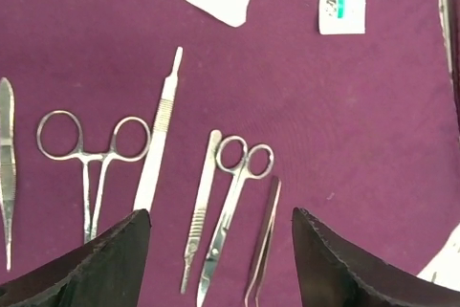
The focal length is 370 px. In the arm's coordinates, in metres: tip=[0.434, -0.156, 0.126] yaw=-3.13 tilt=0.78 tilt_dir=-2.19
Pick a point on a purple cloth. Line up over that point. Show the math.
Purple cloth: at (65, 8)
Where the gripper would land: (142, 156)
Gap right in the image ~ -0.037 m
Gap up in the image ~ 0.086 m
Image right, in the arm's axes = (cos(yaw), sin(yaw)) = (cos(-3.13), sin(-3.13)) = (-1.000, -0.012)
Image up, in the arm's axes = (-sin(yaw), cos(yaw)) = (0.012, -1.000)
Move = gap right * image right + gap up * image up = -0.037 * (-1.000, -0.012) + 0.086 * (0.012, -1.000) = (0.038, -0.086) m
Target = tip + move = (0.434, -0.156) + (0.038, -0.086) = (0.472, -0.242) m
Distance to move = sqrt(0.038**2 + (-0.086)**2) = 0.094 m
Lined up before moving (within 0.02 m)? 0.094 >= 0.02, so no
